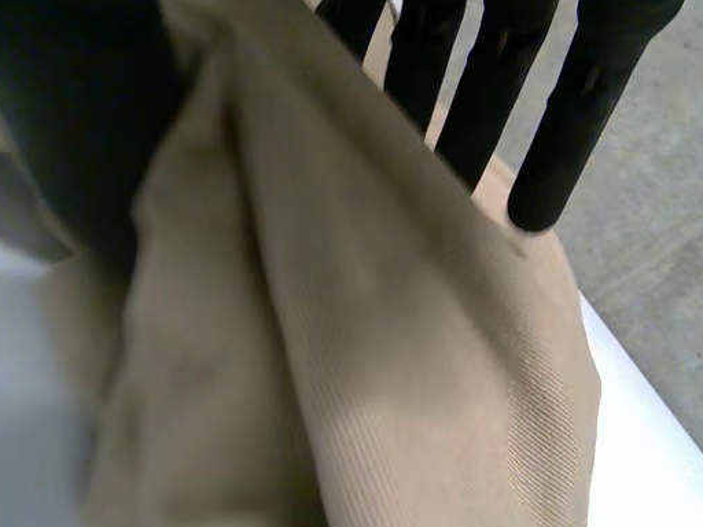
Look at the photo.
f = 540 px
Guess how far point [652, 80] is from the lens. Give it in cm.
Roughly 62.5 centimetres.
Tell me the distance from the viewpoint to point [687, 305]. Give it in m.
It's about 0.560 metres away.
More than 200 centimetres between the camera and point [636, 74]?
nope
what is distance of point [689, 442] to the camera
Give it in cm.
About 51.0 centimetres.
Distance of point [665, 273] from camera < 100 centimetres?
yep
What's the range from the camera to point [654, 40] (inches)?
Estimated at 24.9 inches.
